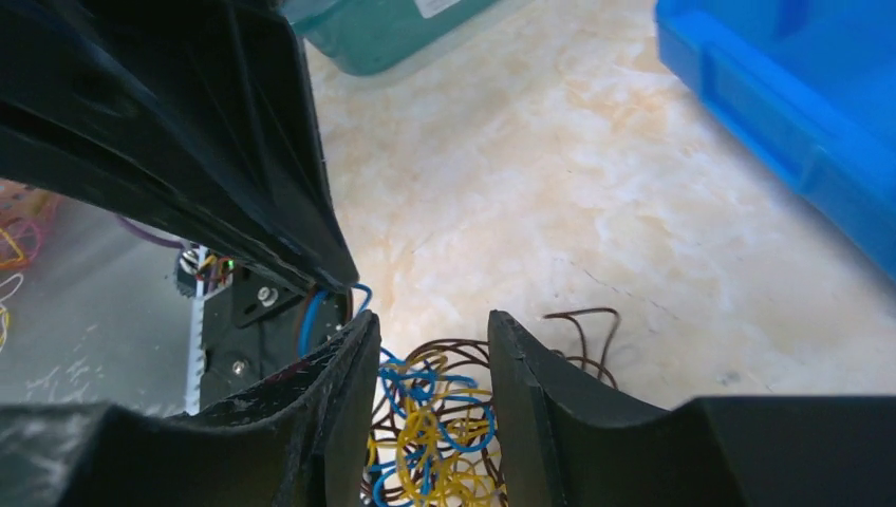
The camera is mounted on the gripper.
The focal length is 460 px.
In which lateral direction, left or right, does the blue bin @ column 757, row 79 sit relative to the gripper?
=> right
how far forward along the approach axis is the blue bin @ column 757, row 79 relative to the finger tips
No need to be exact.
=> 9cm
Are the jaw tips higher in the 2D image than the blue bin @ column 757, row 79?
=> no
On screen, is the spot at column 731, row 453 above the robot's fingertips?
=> no
